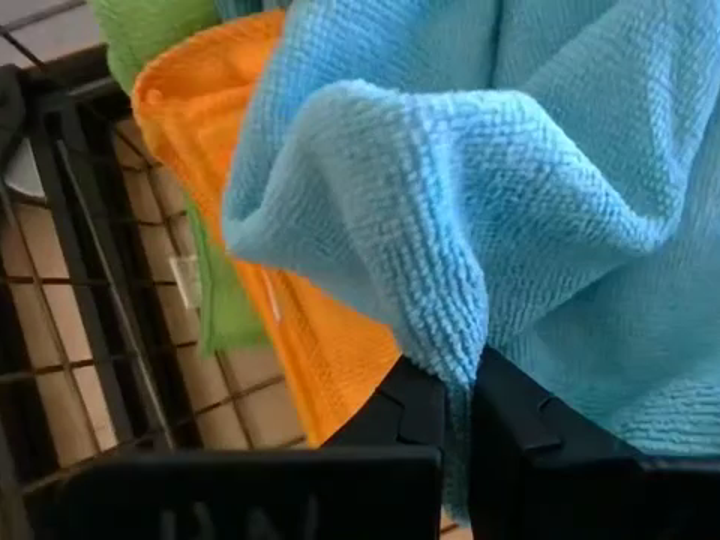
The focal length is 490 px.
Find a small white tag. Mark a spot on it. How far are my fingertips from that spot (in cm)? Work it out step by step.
Where the fingertips would meet: at (454, 359), depth ≈ 11.0 cm
Small white tag: at (183, 264), depth ≈ 18.8 cm
Ahead = object depth − fingertip depth = 18.8 − 11.0 = 7.8 cm
Right of the fingertips ≈ -9.8 cm
Down from the fingertips ≈ -2.3 cm
Distance = √(ahead² + right² + down²) = √(7.8² + (-9.8)² + (-2.3)²) = 12.7 cm
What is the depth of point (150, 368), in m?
0.17
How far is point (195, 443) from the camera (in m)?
0.18
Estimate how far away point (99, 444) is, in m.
0.18
